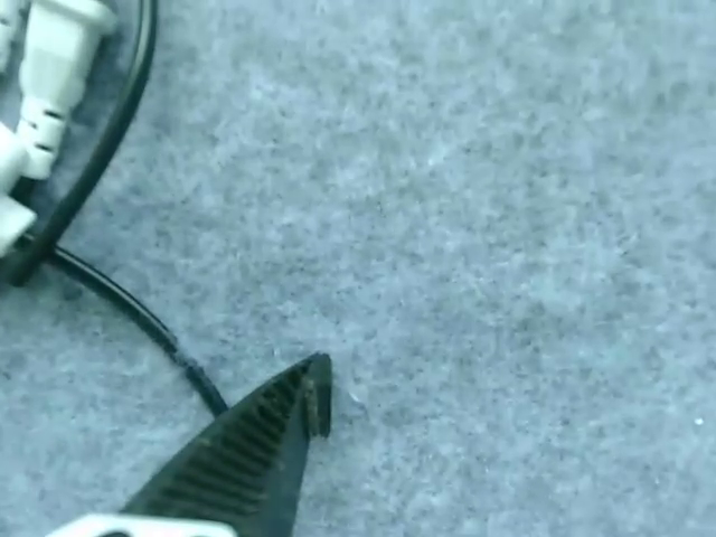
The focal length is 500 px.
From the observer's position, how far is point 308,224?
0.12 metres

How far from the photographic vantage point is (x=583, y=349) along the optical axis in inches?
4.91

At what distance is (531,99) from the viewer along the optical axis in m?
0.12

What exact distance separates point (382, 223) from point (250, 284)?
3.4 cm

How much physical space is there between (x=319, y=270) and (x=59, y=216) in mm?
57

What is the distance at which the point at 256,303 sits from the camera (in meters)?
0.12

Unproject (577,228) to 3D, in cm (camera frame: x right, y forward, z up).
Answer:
(5.1, 12.4, 1.0)

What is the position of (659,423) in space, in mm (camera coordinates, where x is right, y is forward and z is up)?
(72, 126, -38)

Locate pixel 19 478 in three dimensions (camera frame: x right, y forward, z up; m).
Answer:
(-0.082, 0.117, -0.049)

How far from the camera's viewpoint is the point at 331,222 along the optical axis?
119 millimetres

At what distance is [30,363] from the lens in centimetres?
11.7

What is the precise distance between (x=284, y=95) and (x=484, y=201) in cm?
5.4

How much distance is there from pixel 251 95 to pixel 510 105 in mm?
61

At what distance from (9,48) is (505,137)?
115 millimetres

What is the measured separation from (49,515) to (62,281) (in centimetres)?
5.5

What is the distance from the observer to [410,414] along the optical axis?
0.12 meters

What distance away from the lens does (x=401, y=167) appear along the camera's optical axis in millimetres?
120

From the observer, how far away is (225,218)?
11.8 cm
